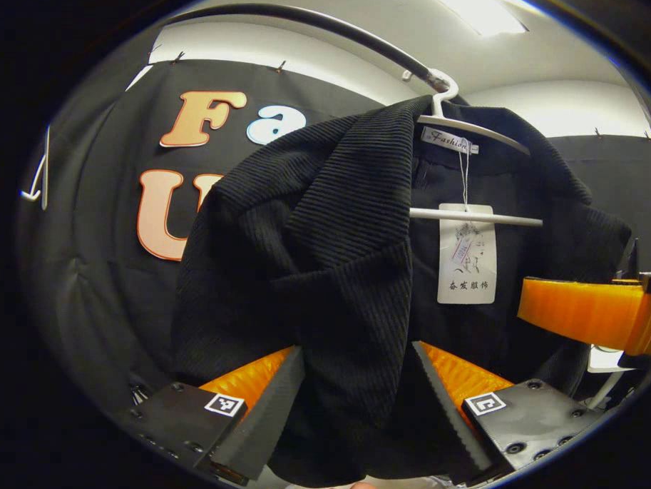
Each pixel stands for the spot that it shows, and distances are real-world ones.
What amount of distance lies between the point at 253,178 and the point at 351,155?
0.067 m

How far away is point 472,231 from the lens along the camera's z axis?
147mm

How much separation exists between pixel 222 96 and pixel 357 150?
0.862 metres

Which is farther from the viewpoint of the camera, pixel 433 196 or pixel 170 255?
pixel 170 255

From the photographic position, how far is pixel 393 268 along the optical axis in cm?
11.0

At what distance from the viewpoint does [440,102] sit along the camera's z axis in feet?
0.491

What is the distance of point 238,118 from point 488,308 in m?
0.892

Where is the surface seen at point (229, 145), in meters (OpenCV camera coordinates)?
(-0.326, -0.361, 0.643)

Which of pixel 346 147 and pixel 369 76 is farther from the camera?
pixel 369 76

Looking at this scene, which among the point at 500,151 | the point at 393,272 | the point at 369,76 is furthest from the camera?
the point at 369,76

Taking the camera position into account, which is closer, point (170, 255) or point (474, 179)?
point (474, 179)

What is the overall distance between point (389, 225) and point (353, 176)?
4.1cm

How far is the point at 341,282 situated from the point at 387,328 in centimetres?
3.6

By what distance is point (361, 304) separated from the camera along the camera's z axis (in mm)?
111

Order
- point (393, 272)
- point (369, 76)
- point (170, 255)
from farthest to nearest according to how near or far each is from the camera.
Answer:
point (369, 76)
point (170, 255)
point (393, 272)

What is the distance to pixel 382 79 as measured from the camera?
1.378 meters

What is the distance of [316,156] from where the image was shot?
6.13 inches

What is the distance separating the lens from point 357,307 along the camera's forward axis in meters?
0.111

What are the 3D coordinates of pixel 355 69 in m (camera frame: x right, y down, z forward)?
(0.165, -1.534, 1.260)

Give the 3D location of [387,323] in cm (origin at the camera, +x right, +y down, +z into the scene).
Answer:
(3.1, 4.6, 10.7)

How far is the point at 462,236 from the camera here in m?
0.149

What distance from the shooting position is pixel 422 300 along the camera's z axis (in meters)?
0.149

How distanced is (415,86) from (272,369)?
243.1cm
